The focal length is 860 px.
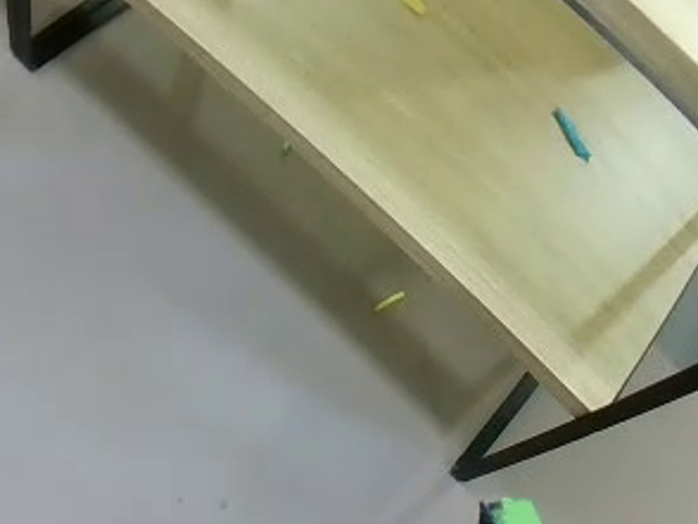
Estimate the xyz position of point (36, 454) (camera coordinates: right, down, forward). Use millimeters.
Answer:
(-177, 111, 463)

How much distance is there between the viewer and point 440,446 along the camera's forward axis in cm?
53.7

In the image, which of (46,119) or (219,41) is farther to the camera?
(46,119)

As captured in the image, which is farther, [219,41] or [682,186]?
[682,186]

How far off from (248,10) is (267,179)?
0.168 m

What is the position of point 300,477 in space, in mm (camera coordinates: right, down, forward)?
(-27, 129, 504)

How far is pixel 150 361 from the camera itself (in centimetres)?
50.3

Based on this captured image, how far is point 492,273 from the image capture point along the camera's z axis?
0.402 m

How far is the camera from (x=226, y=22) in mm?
414

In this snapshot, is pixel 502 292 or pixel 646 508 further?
pixel 646 508

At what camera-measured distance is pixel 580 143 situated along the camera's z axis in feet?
1.469

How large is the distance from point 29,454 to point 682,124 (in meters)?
0.425

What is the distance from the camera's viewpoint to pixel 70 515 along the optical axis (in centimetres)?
45.5

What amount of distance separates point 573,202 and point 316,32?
0.156 meters

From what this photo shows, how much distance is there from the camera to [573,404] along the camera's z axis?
394 millimetres

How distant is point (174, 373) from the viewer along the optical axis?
0.505 metres

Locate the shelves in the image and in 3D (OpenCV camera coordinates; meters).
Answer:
(518, 55), at (0.095, -0.113, 0.461)

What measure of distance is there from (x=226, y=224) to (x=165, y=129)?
0.080 m
